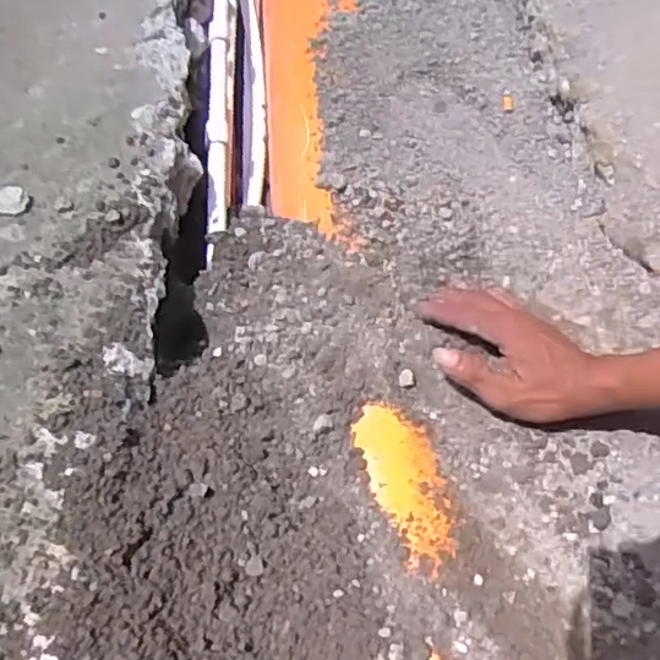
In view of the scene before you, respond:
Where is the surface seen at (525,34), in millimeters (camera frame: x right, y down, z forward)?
(238, -359, 855)

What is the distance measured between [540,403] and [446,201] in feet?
0.80

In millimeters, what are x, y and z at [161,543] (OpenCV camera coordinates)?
(-111, 140, 488)

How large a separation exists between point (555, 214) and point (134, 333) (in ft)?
1.32

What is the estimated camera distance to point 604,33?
75.7 cm

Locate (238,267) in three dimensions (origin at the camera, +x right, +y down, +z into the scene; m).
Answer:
(-0.086, -0.059, 0.680)

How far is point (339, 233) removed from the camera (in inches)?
27.29

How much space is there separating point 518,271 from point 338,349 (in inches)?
7.58

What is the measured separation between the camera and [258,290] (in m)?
0.66

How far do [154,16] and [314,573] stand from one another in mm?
694

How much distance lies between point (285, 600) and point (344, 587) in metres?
0.04

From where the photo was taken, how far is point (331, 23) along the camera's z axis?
3.002 ft

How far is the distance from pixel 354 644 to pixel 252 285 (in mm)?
323

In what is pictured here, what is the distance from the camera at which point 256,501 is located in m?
0.52

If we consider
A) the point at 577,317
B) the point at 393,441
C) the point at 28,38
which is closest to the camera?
the point at 393,441

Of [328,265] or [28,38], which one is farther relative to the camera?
[28,38]

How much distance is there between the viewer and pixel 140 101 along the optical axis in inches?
29.84

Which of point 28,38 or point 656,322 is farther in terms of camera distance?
point 28,38

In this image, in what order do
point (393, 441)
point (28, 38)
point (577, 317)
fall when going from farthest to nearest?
point (28, 38) → point (577, 317) → point (393, 441)

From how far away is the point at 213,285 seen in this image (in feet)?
2.18

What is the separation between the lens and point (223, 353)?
62.3cm

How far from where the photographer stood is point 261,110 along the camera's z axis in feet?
3.22

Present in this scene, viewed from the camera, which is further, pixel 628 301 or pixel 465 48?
pixel 465 48
